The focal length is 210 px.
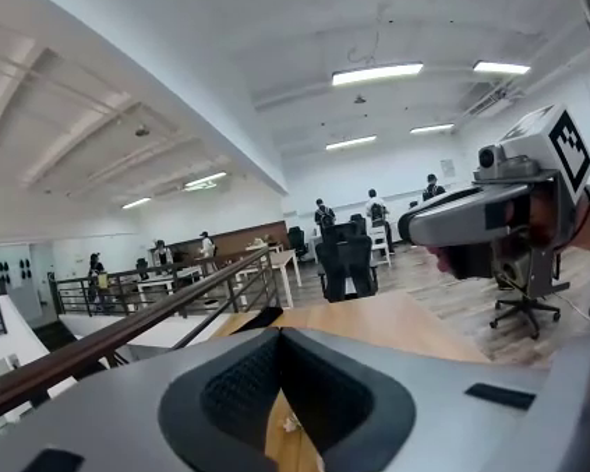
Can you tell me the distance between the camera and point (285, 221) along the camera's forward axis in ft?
16.877

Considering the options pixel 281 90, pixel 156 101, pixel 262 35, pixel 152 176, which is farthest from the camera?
pixel 152 176

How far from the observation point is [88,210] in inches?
149.73

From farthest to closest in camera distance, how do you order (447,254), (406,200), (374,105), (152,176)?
(406,200) > (152,176) > (374,105) > (447,254)

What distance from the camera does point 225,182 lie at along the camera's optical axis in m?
4.953

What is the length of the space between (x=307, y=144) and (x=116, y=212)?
17.806ft

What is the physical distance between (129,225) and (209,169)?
280.8 cm

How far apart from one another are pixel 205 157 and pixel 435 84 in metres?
5.019

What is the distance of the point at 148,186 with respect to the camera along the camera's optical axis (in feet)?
14.756

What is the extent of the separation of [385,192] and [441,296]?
3439 millimetres

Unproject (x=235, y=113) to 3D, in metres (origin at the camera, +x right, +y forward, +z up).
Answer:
(-0.649, 2.037, 1.343)

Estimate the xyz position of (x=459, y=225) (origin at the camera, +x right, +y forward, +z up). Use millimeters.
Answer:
(115, 128, 6)

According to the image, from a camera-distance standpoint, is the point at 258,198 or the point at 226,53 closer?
the point at 226,53

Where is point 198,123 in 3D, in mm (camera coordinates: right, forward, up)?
(-685, 1297, 805)

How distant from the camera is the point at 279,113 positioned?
11.548 feet

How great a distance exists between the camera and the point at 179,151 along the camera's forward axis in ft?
11.990

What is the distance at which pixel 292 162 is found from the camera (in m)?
4.997

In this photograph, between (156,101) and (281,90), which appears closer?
(156,101)

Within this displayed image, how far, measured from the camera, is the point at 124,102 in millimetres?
1990

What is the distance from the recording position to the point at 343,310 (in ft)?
3.155

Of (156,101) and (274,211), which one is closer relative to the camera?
(156,101)

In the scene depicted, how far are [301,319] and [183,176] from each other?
191.15 inches

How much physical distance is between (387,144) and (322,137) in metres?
1.714
